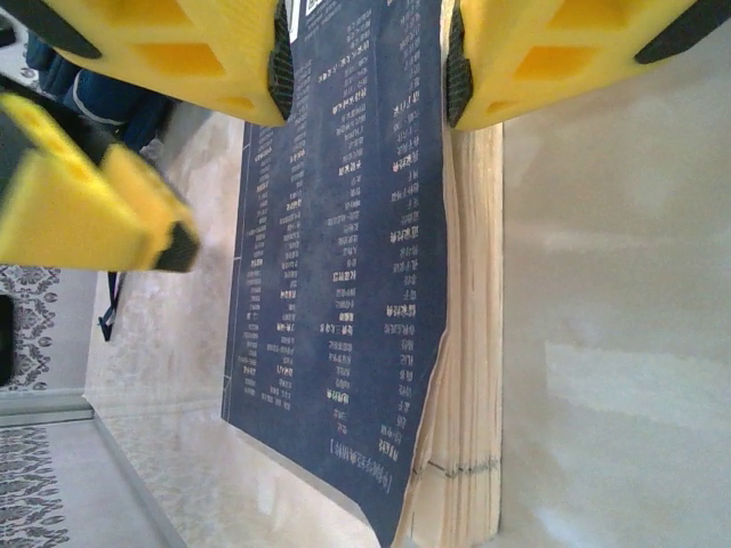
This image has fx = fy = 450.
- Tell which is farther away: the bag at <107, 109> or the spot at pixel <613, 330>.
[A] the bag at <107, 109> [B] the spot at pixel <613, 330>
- A
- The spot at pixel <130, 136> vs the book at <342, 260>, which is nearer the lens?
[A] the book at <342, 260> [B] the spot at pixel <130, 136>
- A
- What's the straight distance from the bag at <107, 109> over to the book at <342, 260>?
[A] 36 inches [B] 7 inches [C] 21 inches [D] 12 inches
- D
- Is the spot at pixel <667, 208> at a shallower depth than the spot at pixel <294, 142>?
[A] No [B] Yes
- B
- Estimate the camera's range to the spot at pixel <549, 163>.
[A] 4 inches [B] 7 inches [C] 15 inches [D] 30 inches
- A
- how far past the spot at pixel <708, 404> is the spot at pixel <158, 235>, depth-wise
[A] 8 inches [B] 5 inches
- B
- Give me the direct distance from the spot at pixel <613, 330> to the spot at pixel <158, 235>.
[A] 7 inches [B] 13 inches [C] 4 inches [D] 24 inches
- A
